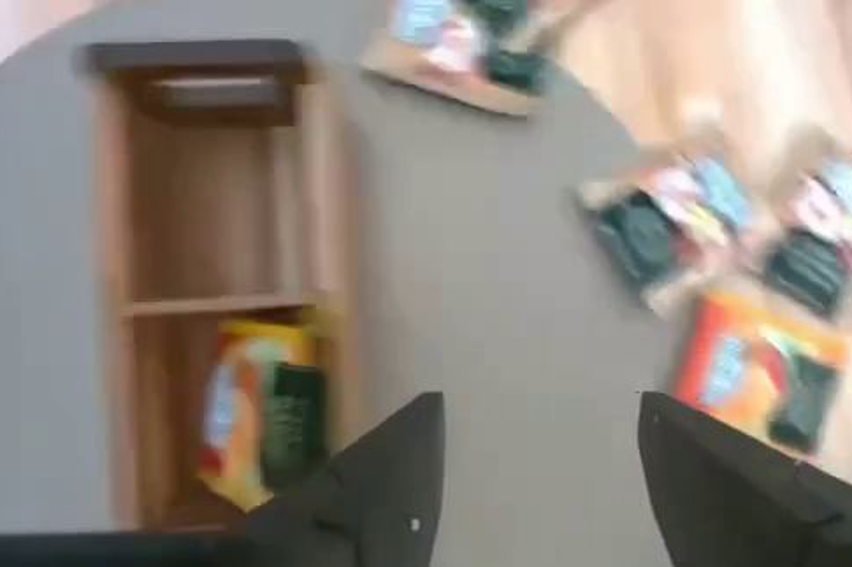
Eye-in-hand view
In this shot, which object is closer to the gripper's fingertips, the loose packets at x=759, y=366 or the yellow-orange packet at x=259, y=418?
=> the yellow-orange packet
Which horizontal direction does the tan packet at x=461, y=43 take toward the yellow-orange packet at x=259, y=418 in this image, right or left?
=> left
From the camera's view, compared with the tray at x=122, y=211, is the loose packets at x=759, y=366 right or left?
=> right
